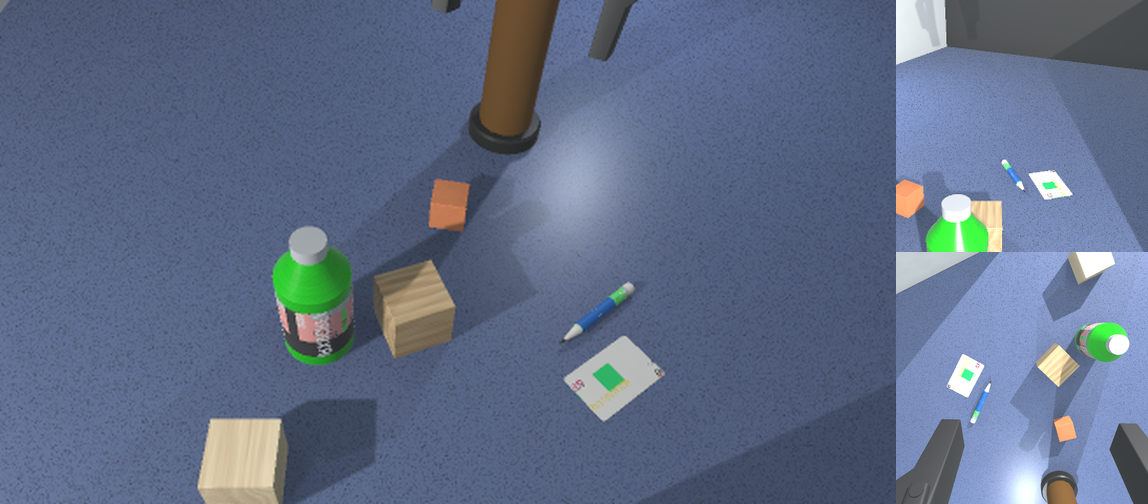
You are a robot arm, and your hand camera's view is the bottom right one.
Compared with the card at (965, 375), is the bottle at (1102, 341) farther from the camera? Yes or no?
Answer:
no
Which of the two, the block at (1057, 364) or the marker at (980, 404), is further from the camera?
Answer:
Of the block at (1057, 364) and the marker at (980, 404), the one with the larger depth is the marker.
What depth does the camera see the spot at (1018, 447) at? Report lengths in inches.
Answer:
The estimated depth of the spot at (1018, 447) from the camera is 20.1 inches.
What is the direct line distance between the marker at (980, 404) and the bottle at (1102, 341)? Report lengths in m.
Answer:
As the crow flies, the marker at (980, 404) to the bottle at (1102, 341) is 0.285 metres.
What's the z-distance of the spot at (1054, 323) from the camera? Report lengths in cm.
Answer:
The range from the camera to the spot at (1054, 323) is 44.4 centimetres.
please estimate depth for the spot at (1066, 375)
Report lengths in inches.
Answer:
The camera sees the spot at (1066, 375) at a depth of 16.1 inches.
